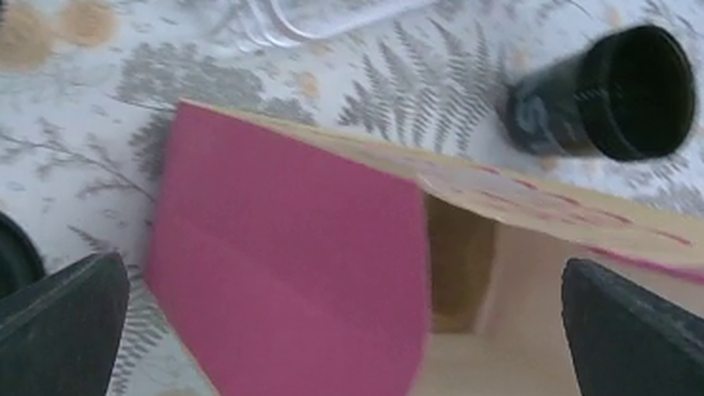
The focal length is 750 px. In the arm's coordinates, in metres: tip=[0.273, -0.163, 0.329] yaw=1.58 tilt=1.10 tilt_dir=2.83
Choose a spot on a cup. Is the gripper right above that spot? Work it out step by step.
Cup: at (619, 101)
Going straight down, the gripper lands at: (56, 281)
Error right in the image ≈ 0.340 m
Error up in the image ≈ 0.124 m
Image right, in the arm's axes = (cos(yaw), sin(yaw)) = (cos(1.58), sin(1.58)) = (-0.009, 1.000)
Image up, in the arm's axes = (-sin(yaw), cos(yaw)) = (-1.000, -0.009)
Move = error right × image right + error up × image up = 0.340 × (-0.009, 1.000) + 0.124 × (-1.000, -0.009) = (-0.127, 0.339) m
New position = tip + move = (0.273, -0.163) + (-0.127, 0.339) = (0.146, 0.176) m
Distance to move = √((-0.127)² + 0.339²) = 0.362 m
Lined up (within 0.02 m)? 0.362 ≥ 0.02, so no
